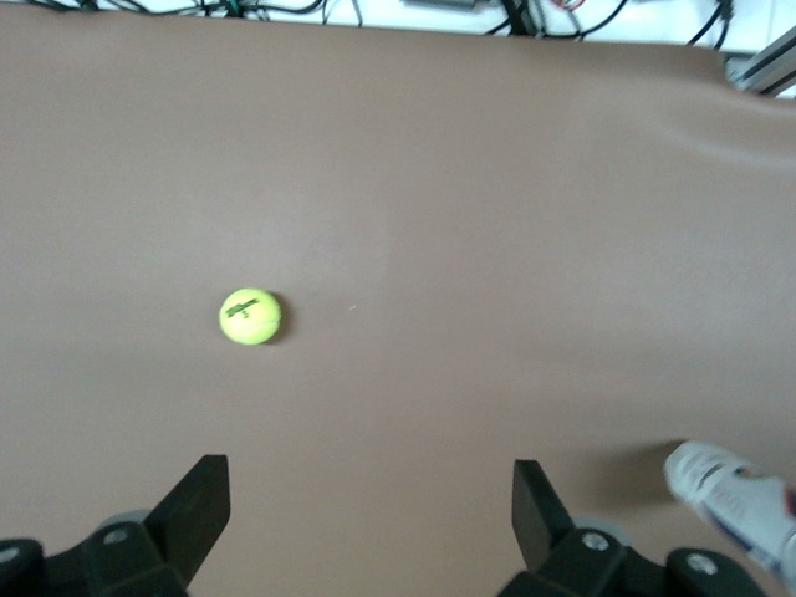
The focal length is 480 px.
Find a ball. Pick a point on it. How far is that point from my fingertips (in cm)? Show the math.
Where the fingertips would meet: at (371, 486), depth ≈ 16.4 cm
Ball: at (250, 314), depth ≈ 56.1 cm
Forward = object depth − fingertip depth = 56.1 − 16.4 = 39.7 cm
Right of the fingertips ≈ -16.6 cm
Down from the fingertips ≈ -5.0 cm
Distance = √(forward² + right² + down²) = √(39.7² + (-16.6)² + (-5.0)²) = 43.3 cm
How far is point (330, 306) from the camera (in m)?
0.611
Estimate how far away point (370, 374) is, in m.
0.608
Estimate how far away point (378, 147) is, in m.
0.604
